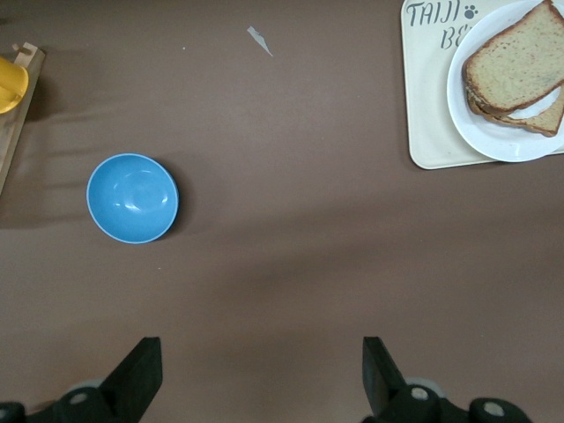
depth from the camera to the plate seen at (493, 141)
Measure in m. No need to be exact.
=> About 0.53 metres from the camera.
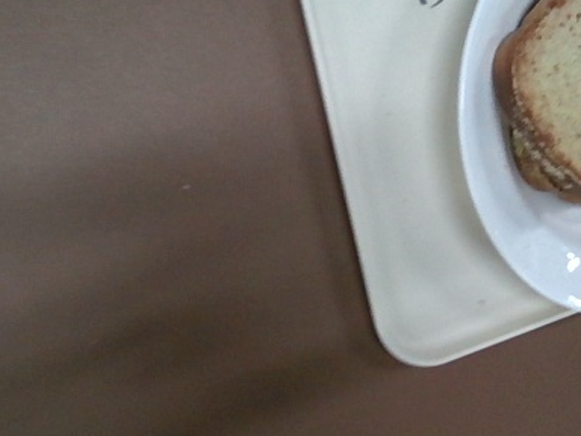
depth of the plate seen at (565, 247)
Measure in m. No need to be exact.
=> About 0.32 metres from the camera.
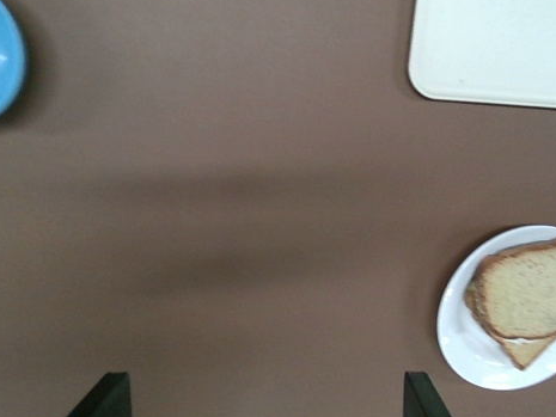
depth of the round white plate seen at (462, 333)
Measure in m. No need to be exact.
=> About 0.57 metres from the camera.
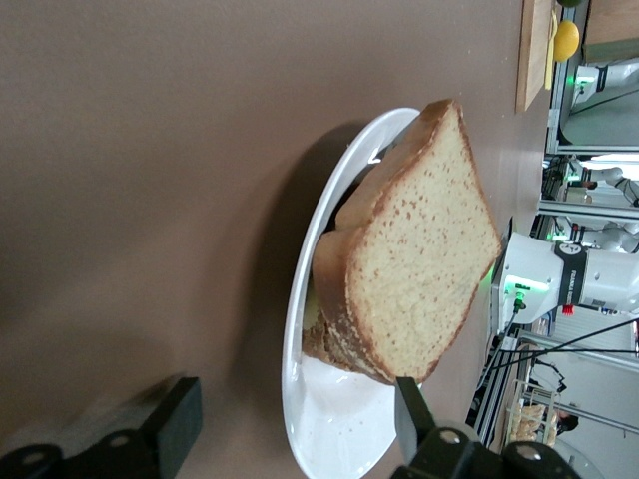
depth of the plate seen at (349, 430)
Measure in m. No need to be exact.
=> About 0.23 metres from the camera.
